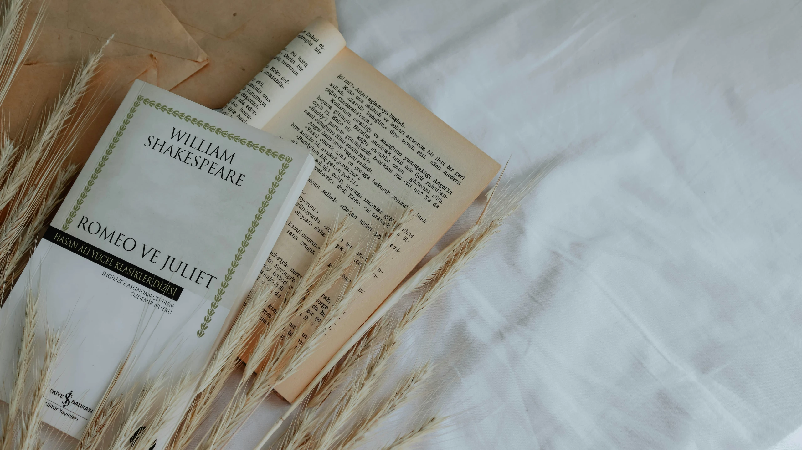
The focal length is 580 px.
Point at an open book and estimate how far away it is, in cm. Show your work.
Location: (357, 167)
Edge pixels: (332, 26), (377, 305)
Span in the image = sqrt((377 - 332)^2 + (305 - 26)^2) = 283 px
Real span ≈ 19.3 cm
Depth = focal length * real span / span in the image = 580 * 19.3 / 283 = 39.6 cm
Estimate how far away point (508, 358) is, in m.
0.39
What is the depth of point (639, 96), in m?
0.44
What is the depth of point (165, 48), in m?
0.41
